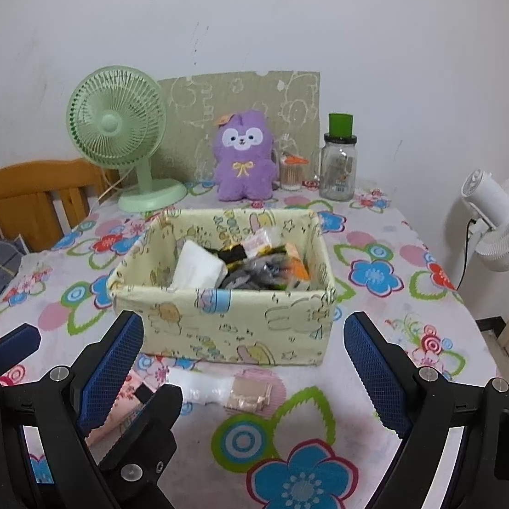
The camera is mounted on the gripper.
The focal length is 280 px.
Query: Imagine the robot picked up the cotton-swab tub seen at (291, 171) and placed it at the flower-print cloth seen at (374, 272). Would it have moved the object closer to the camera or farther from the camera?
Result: closer
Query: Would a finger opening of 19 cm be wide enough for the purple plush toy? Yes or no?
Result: yes
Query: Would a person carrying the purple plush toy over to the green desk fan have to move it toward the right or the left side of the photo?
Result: left
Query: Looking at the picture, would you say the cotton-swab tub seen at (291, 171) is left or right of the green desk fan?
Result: right
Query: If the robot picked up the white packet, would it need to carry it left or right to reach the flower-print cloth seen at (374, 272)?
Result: right
